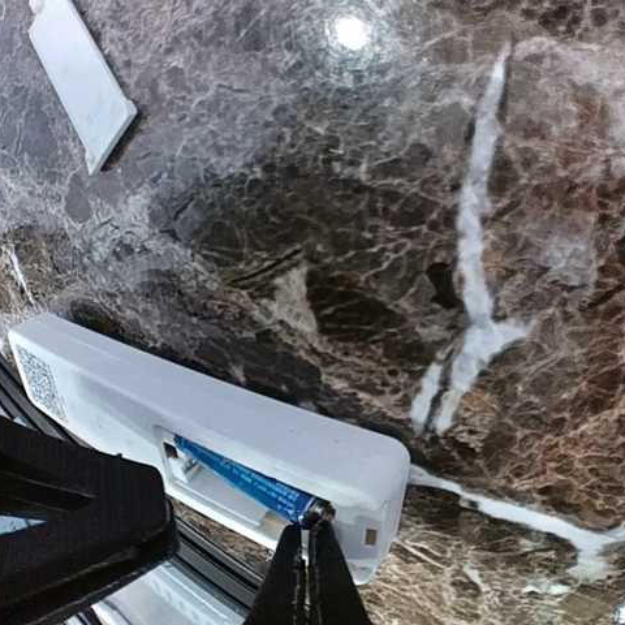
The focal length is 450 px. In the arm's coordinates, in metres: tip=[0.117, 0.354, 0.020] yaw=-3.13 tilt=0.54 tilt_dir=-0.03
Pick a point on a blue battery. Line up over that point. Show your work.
Blue battery: at (242, 485)
Where the gripper would land: (345, 488)
Gap right in the picture ≈ -0.017 m
Gap up in the picture ≈ 0.010 m
Picture right, in the arm's axes = (cos(yaw), sin(yaw)) = (cos(-3.13), sin(-3.13)) = (-1.000, -0.012)
Picture up, in the arm's axes = (-sin(yaw), cos(yaw)) = (0.012, -1.000)
Move = gap right × picture right + gap up × picture up = -0.017 × (-1.000, -0.012) + 0.010 × (0.012, -1.000) = (0.017, -0.010) m
New position = tip + move = (0.117, 0.354) + (0.017, -0.010) = (0.134, 0.344) m
Length of the move = √(0.017² + (-0.010)²) = 0.01972 m
Lined up before moving (within 0.02 m)? 0.01972 < 0.02, so yes
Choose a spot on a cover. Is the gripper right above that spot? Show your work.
Cover: at (83, 81)
Where the gripper would land: (345, 488)
Gap right in the picture ≈ -0.082 m
Gap up in the picture ≈ 0.103 m
Picture right, in the arm's axes = (cos(yaw), sin(yaw)) = (cos(-3.13), sin(-3.13)) = (-1.000, -0.012)
Picture up, in the arm's axes = (-sin(yaw), cos(yaw)) = (0.012, -1.000)
Move = gap right × picture right + gap up × picture up = -0.082 × (-1.000, -0.012) + 0.103 × (0.012, -1.000) = (0.083, -0.102) m
New position = tip + move = (0.117, 0.354) + (0.083, -0.102) = (0.200, 0.252) m
Length of the move = √(0.083² + (-0.102)²) = 0.132 m
Lined up (within 0.02 m)? 0.132 ≥ 0.02, so no
